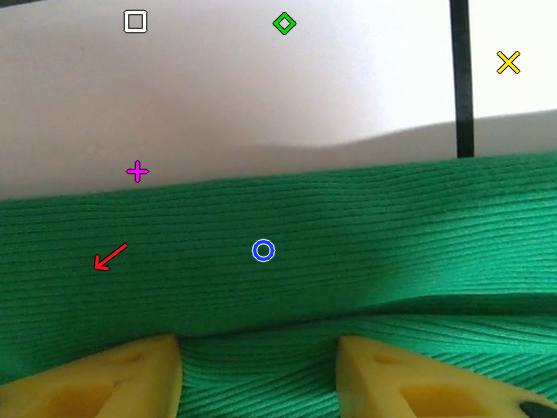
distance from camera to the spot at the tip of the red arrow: 0.081m
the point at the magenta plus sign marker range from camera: 0.086m
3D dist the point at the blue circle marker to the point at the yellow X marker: 0.063m
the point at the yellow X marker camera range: 0.090m
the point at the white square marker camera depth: 0.078m
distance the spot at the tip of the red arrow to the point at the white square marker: 0.046m
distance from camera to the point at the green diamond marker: 0.082m
